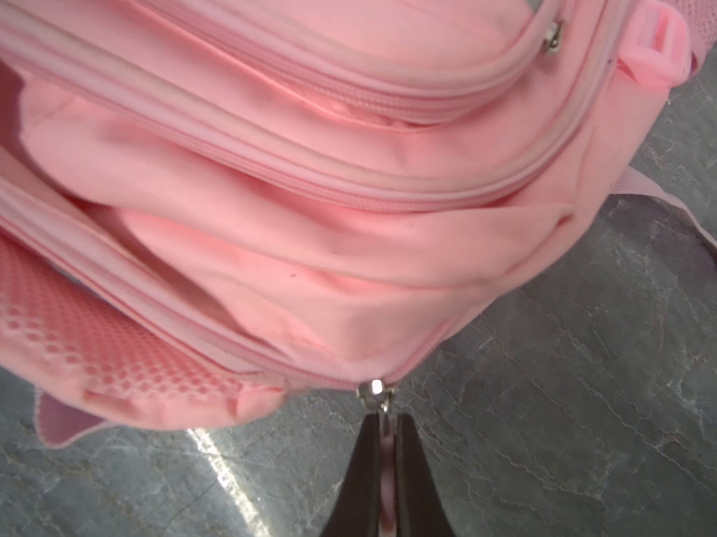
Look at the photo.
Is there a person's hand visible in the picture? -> No, there is no hand in view.
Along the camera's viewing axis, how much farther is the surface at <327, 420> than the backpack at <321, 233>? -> About 2.5 in.
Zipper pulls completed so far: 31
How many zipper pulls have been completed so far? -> So far, 31 zipper pulls have been completed.
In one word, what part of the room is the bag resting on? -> Floor
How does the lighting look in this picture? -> Dim, with a small bright reflection
